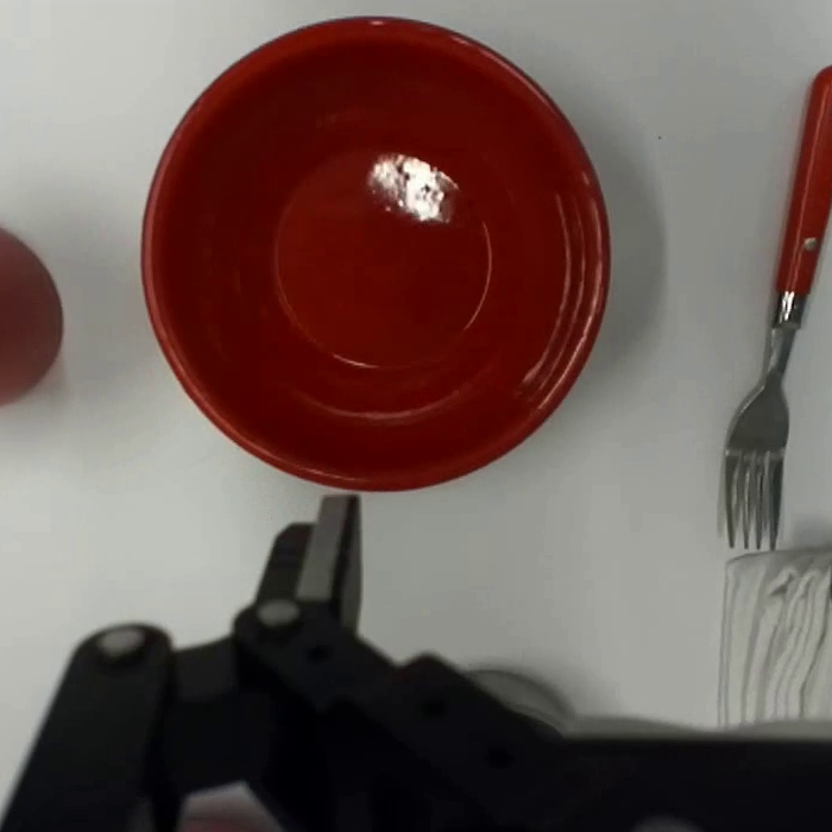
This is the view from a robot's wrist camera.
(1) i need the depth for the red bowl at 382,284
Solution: 35.3 cm
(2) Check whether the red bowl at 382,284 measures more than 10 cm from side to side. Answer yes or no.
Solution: yes
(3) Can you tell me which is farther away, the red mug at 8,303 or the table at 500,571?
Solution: the table
